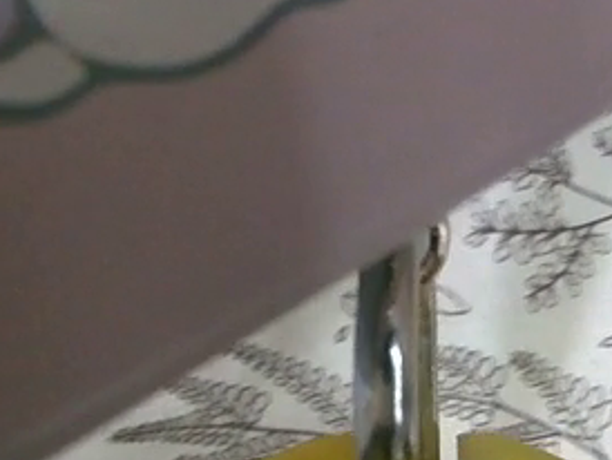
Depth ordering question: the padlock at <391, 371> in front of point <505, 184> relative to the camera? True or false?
True
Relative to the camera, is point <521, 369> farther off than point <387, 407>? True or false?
True
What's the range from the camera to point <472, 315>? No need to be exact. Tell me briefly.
Depth: 5 inches.
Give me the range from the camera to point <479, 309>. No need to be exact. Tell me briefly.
Somewhere near 5 inches.
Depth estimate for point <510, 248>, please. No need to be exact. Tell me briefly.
Approximately 5 inches.
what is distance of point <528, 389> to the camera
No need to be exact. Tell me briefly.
Somewhere near 5 inches.
